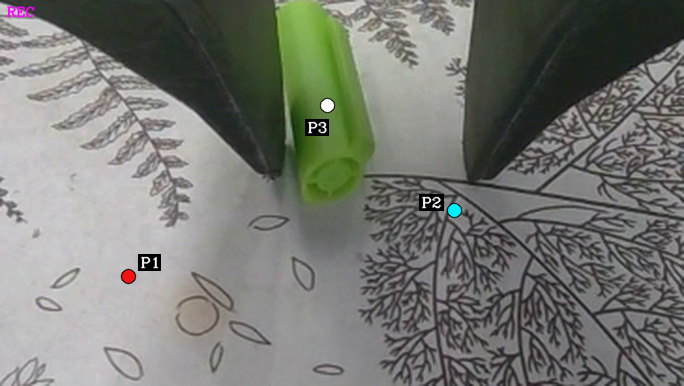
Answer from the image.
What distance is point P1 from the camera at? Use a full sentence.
As far as I can tell, point P1 is 0.140 m from the camera.
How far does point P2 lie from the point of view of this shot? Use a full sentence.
The photo places point P2 at a depth of 0.146 m.
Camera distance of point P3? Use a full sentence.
Point P3 lies at roughly 0.149 m from the camera.
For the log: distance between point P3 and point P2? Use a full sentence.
Going straight from point P3 to point P2 covers 0.030 m.
